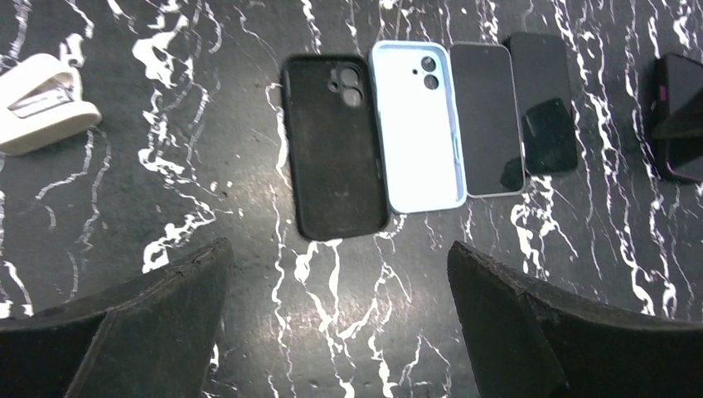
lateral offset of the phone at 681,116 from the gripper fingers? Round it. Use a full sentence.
The off-center distance of the phone at 681,116 from the gripper centerline is 37 centimeters right.
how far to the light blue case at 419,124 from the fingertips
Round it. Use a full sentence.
The light blue case at 419,124 lies roughly 20 centimeters from the fingertips.
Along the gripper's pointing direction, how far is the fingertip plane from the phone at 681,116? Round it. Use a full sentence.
In the gripper's forward direction, the gap from the tips to the phone at 681,116 measures 24 centimeters.
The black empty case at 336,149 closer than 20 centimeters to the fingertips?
Yep
